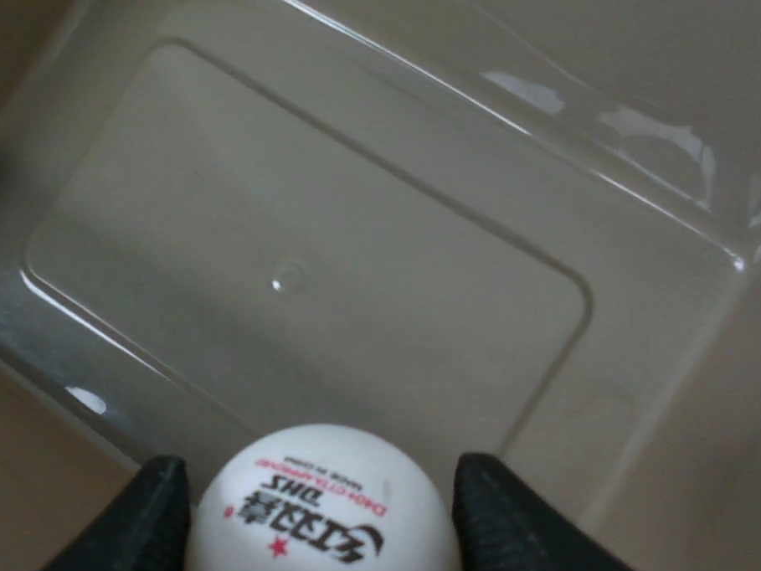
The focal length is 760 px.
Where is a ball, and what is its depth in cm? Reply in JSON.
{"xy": [321, 524], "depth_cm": 9.3}
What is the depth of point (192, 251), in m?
0.254
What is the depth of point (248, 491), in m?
0.098
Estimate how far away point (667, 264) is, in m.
0.233
